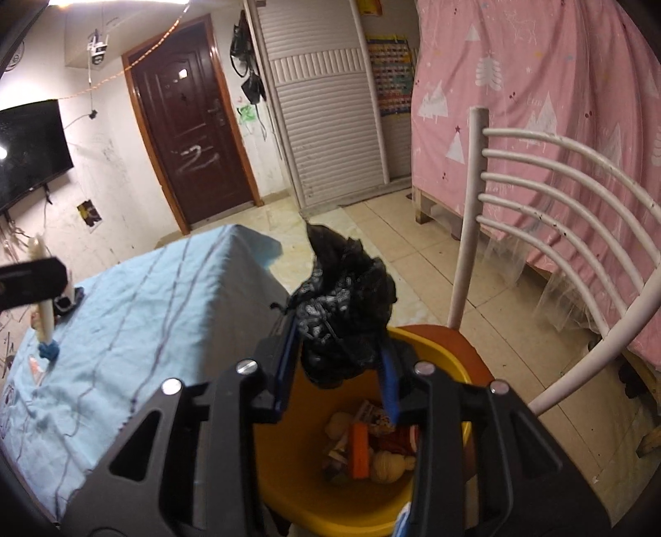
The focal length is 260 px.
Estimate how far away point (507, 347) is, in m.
0.809
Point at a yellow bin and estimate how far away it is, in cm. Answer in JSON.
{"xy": [289, 475], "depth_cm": 25.4}
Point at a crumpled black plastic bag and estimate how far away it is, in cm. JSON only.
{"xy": [347, 306], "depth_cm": 9.5}
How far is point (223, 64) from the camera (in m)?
1.559
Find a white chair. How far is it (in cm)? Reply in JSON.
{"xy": [476, 179], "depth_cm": 33.6}
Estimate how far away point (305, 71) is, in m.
1.365
